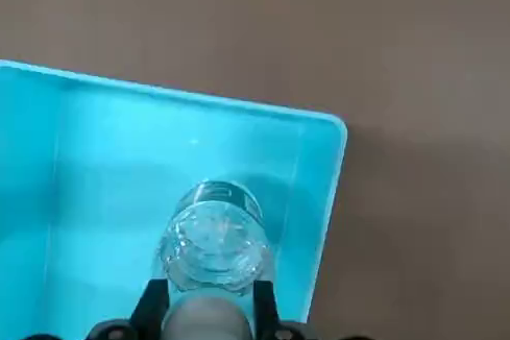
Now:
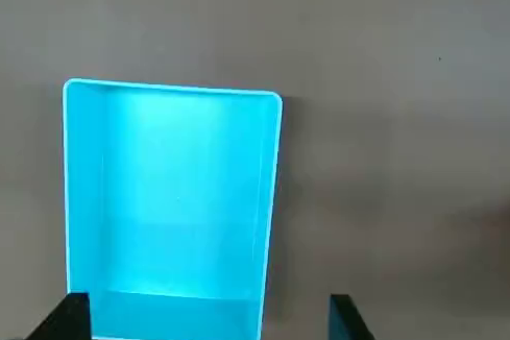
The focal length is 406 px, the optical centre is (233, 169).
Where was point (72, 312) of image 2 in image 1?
on the gripper
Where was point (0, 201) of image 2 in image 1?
out of view
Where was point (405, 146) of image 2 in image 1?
[491, 210]
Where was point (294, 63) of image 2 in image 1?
[350, 75]
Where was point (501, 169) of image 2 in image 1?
out of view
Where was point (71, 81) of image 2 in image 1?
out of view
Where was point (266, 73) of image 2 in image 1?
[308, 86]
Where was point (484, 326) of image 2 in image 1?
out of view
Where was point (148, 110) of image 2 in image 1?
[128, 122]
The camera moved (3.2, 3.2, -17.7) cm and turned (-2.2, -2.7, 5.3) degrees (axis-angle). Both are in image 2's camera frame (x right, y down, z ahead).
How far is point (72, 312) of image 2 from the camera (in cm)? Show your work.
Match in image 1: it moves with the camera, so can't triangulate
Depth ~ 12.6 cm
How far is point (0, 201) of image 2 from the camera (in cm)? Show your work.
Match in image 1: out of view, so can't triangulate
Depth ~ 57.5 cm
